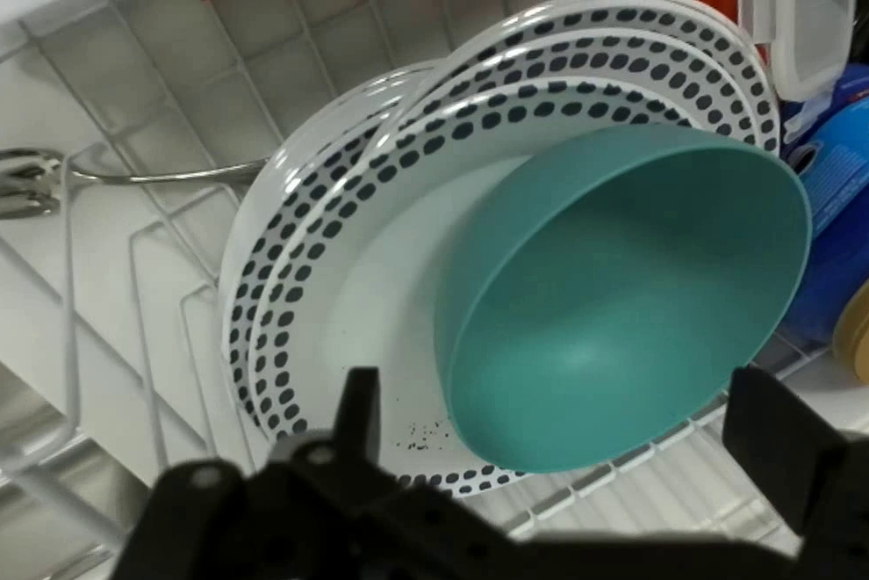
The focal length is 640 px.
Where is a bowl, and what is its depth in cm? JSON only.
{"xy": [627, 290], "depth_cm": 33.2}
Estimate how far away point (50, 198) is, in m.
0.292
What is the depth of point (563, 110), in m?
0.262
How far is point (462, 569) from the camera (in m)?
0.081
